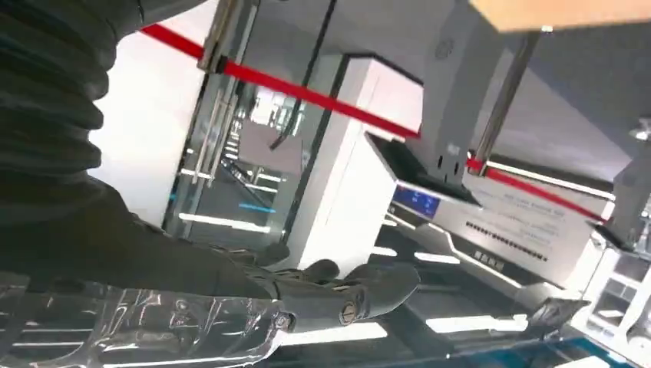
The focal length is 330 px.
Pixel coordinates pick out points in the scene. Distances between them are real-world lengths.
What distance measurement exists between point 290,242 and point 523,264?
519.5 cm

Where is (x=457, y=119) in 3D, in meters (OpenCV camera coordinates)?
(0.488, -0.250, 1.228)

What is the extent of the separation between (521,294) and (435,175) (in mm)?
6652

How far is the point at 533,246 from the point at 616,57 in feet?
18.275

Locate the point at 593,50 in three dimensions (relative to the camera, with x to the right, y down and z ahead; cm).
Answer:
(151.4, -77.2, 185.5)

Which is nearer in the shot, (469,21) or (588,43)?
(469,21)

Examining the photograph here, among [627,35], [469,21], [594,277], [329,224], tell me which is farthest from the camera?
[594,277]

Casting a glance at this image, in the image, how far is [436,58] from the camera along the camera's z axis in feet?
4.227

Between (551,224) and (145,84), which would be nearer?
(145,84)

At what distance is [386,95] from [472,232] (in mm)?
4926

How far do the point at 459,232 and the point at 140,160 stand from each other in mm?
6606

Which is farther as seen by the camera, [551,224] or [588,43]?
[551,224]

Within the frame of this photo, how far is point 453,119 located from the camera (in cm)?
122.1

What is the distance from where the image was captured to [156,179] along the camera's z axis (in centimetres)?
288.1

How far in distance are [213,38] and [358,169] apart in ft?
8.575

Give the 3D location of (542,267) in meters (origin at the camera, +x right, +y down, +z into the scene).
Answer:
(4.171, 1.556, 6.335)

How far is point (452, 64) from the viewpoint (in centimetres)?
120.7

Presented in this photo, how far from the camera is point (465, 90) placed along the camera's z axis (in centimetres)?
121.4

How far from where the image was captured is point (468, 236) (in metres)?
7.263

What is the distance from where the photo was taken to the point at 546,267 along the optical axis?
629.9 centimetres

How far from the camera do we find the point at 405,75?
139.74 inches

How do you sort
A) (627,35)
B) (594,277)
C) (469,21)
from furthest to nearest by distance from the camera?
(594,277), (627,35), (469,21)

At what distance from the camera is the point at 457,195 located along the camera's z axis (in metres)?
1.265
